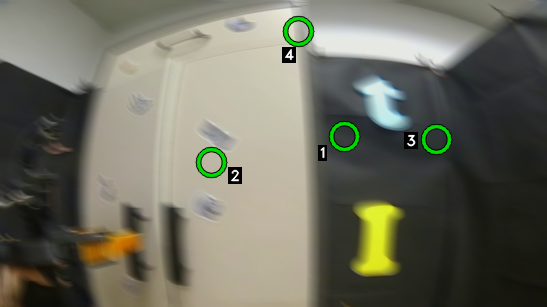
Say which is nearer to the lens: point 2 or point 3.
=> point 2
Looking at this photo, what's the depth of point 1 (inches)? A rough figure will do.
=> 38 inches
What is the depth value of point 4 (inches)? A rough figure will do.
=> 17 inches
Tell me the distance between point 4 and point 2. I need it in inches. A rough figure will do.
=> 13 inches
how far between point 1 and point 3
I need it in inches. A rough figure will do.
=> 17 inches
